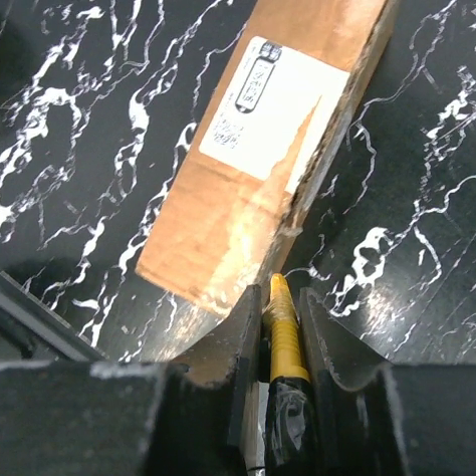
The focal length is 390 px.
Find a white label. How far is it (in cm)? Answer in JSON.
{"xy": [278, 82], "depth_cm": 22.9}
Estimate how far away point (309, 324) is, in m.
0.10
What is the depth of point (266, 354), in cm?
11.3
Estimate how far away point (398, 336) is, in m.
0.28
